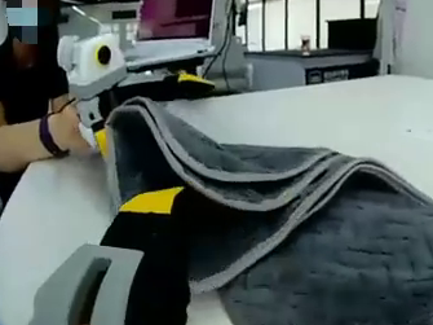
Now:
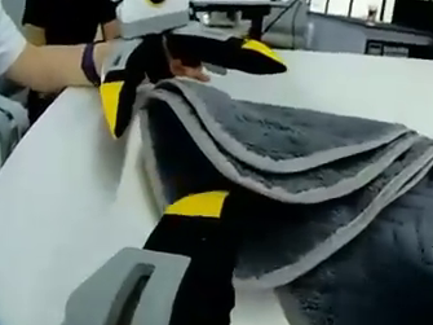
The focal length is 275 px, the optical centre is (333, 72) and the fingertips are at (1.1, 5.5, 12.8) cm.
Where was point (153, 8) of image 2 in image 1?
[102, 69]
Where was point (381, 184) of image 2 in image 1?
[296, 204]
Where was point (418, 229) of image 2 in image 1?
[336, 237]
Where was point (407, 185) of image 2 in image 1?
[321, 202]
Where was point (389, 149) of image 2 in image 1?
[307, 173]
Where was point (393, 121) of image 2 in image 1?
[317, 145]
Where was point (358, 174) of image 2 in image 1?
[279, 196]
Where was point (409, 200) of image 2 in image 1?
[328, 213]
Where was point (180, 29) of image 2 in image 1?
[124, 81]
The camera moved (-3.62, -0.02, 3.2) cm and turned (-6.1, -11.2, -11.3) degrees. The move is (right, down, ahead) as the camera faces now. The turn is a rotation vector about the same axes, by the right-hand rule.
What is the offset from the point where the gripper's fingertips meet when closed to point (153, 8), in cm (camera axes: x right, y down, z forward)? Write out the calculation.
Match in image 1: (102, 69)
Lens distortion: too large to triangulate
Depth by eye ≈ 22.4 cm
Right of the camera ≈ -18.0 cm
Down from the camera ≈ -6.4 cm
Offset = (right, down, depth) - fingertips = (-18.0, -6.4, 22.4) - (1.1, 5.5, 12.8) = (-19.1, -11.9, 9.6) cm
If I closed now, would that point be between the fingertips? no
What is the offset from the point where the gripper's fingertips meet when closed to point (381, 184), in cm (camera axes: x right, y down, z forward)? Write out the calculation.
Match in image 1: (296, 204)
Lens distortion: too large to triangulate
Depth by eye ≈ 14.4 cm
Right of the camera ≈ 2.7 cm
Down from the camera ≈ 6.3 cm
Offset = (right, down, depth) - fingertips = (2.7, 6.3, 14.4) - (1.1, 5.5, 12.8) = (1.6, 0.8, 1.6) cm
If I closed now, would that point be between the fingertips? no
